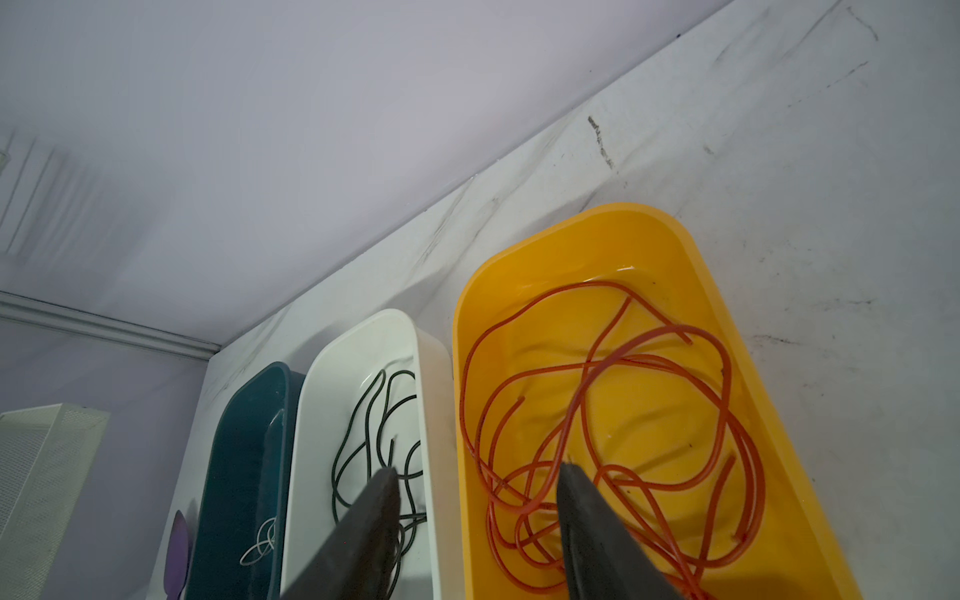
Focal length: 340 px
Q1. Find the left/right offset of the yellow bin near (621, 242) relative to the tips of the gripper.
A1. From here, 105 millimeters right.

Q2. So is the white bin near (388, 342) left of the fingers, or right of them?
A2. Confirmed: left.

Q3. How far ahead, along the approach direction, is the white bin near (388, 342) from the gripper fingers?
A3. 226 millimeters ahead.

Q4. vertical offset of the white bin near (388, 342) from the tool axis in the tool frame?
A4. It's 114 millimeters down in the gripper's frame.

